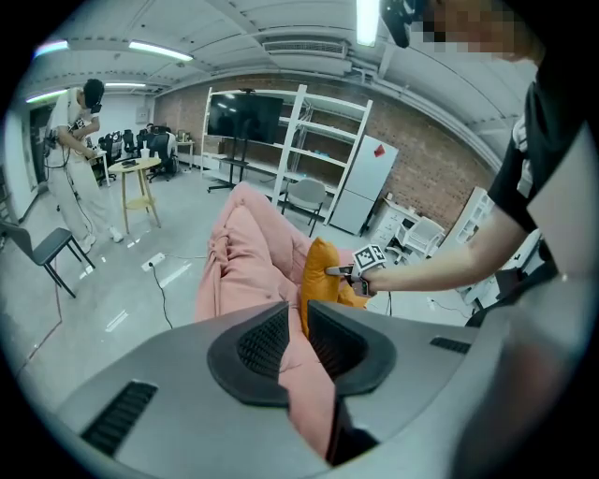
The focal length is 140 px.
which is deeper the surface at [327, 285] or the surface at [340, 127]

The surface at [340, 127]

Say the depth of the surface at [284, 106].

2.08 meters

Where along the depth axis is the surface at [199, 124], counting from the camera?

2.64 meters

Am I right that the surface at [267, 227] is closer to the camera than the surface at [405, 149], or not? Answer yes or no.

Yes

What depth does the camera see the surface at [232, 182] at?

2.50 meters

